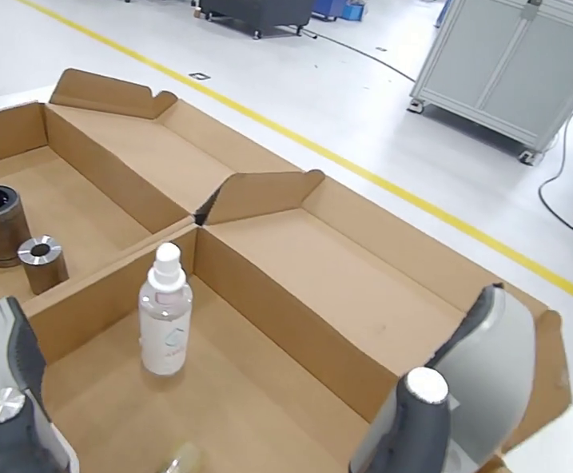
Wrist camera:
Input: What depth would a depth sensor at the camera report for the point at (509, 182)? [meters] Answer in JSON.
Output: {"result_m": 2.20}
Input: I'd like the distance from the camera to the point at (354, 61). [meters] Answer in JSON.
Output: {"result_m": 3.37}
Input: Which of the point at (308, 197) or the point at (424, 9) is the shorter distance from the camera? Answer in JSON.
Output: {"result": "point at (308, 197)"}
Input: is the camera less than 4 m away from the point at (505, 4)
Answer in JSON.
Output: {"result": true}
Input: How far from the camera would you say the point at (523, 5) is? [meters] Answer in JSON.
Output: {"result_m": 2.10}
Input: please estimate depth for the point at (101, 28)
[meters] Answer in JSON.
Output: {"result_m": 2.81}
